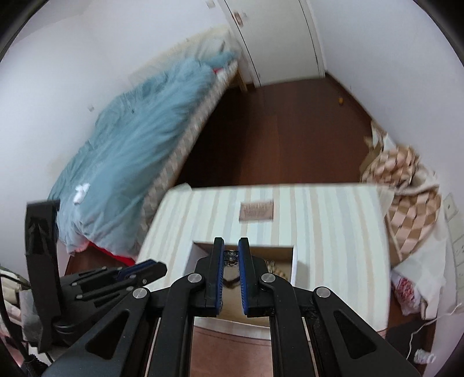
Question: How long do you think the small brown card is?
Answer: 7.3 centimetres

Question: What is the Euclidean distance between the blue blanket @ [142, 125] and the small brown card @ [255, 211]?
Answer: 62.4 centimetres

